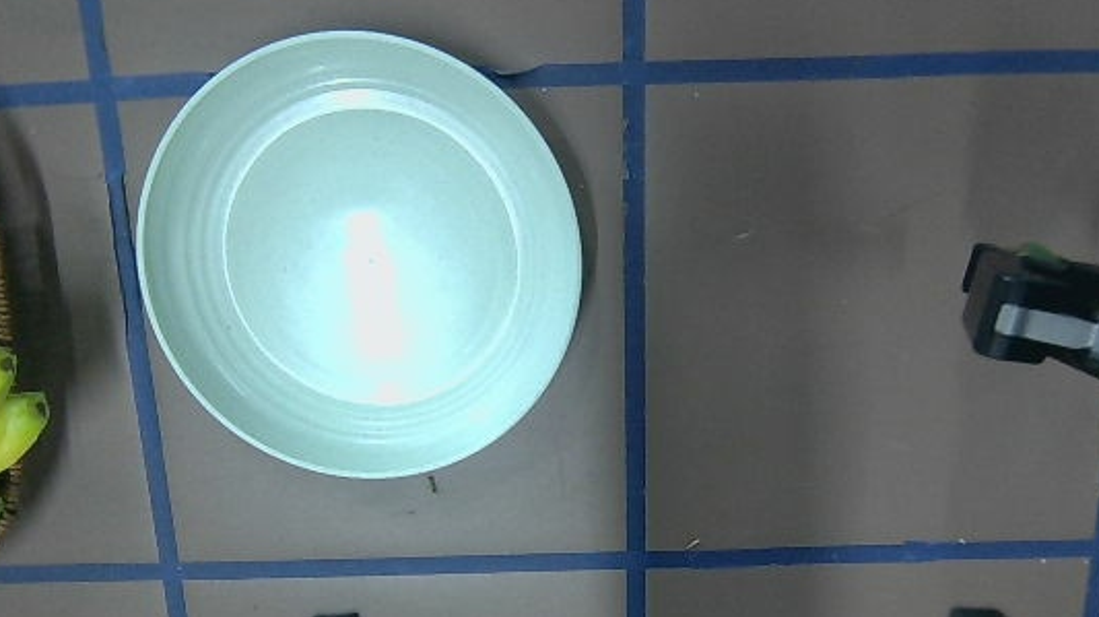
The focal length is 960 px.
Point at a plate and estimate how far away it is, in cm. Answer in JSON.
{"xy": [357, 238], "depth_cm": 44.2}
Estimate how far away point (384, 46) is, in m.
0.405
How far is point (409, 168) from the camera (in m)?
0.433
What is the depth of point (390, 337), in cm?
45.5
